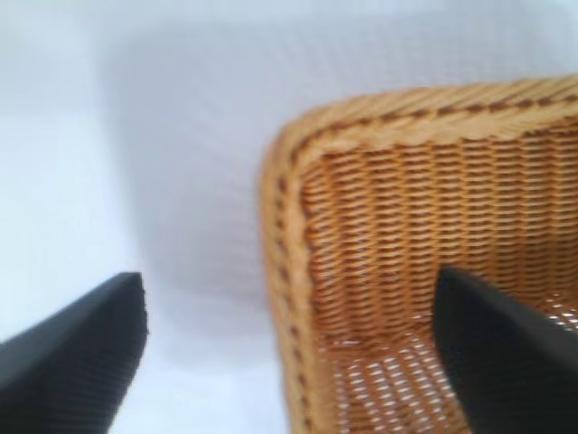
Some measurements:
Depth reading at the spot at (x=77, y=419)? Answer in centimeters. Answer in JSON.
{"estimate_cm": 8.8}
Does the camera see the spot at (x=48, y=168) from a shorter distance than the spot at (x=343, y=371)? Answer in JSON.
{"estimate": true}
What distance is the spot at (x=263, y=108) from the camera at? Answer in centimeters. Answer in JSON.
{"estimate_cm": 25.4}
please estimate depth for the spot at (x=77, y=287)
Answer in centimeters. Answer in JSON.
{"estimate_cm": 25.4}
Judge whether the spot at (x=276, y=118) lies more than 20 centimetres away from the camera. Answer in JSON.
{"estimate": true}
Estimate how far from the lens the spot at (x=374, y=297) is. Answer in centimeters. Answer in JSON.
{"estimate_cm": 28.8}
